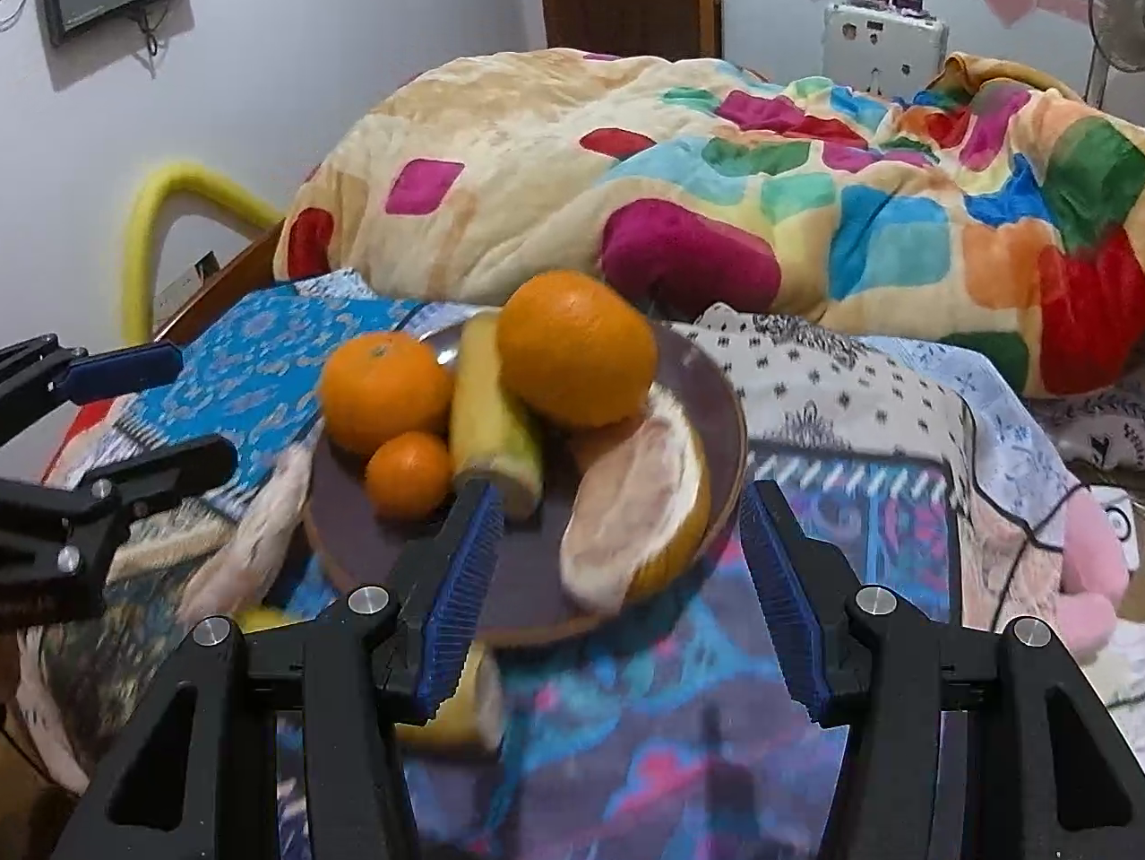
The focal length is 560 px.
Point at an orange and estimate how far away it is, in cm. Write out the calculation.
Position in the image: (576, 350)
Opposite edges: (500, 313), (649, 388)
Apparent span = √((649 - 500)² + (388 - 313)²) = 167 px
Actual span ≈ 6.5 cm
Depth = focal length × actual span / apparent span = 560 × 6.5 / 167 = 21.8 cm
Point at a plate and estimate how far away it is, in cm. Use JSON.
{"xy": [526, 609], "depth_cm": 17.3}
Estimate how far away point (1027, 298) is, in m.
0.385
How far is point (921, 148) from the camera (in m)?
0.762
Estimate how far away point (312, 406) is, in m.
0.286
